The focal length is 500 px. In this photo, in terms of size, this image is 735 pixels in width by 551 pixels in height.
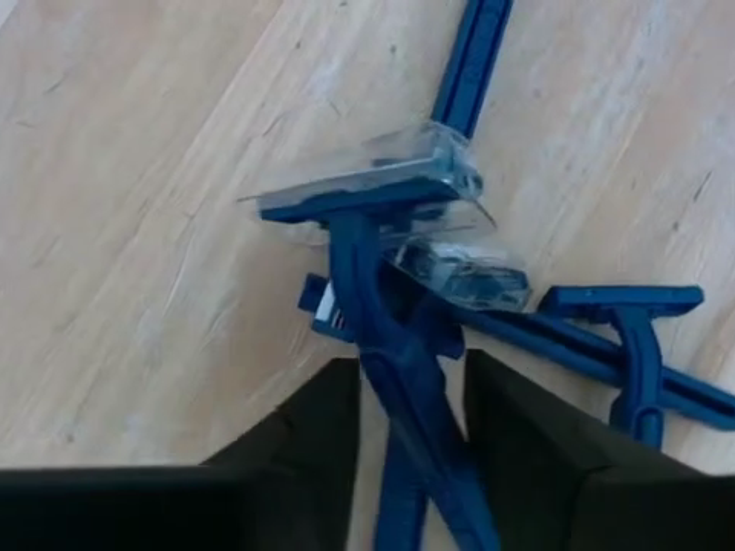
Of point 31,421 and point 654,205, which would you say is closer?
point 31,421

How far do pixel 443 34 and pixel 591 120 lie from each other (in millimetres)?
44

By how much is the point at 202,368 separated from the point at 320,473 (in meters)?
0.063

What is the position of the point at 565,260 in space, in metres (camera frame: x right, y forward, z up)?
(0.051, 0.127, 0.004)

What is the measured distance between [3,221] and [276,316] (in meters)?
0.064

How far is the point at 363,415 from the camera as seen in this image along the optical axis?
11.8 centimetres

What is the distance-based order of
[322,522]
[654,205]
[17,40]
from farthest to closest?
1. [654,205]
2. [17,40]
3. [322,522]

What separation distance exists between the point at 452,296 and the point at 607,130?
65mm

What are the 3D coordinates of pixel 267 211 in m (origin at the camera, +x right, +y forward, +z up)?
(-0.022, 0.107, 0.014)

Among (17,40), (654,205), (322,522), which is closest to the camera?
(322,522)

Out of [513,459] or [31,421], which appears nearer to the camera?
[513,459]

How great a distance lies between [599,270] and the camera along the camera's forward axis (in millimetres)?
128

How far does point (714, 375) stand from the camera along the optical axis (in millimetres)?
133

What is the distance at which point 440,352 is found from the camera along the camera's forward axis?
110 mm

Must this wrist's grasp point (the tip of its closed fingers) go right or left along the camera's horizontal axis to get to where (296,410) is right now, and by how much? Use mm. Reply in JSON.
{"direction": "left", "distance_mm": 20}

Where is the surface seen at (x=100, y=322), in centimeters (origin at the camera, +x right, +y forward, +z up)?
(-6.1, 11.2, -1.1)

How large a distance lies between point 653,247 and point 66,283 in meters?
0.145

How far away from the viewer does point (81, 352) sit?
4.38 inches

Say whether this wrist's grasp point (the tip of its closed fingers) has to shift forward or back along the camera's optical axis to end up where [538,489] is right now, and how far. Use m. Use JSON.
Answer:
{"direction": "back", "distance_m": 0.040}

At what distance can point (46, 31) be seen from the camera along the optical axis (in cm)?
10.9

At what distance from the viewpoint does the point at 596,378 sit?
0.119 metres

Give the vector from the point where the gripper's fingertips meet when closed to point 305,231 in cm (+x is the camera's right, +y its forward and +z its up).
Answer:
(-2.4, 0.5, 3.0)

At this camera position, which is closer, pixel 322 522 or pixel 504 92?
pixel 322 522

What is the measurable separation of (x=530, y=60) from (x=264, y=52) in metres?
0.066

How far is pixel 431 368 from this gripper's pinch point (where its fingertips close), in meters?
0.012

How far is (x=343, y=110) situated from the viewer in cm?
11.9

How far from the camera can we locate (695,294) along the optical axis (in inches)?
4.89
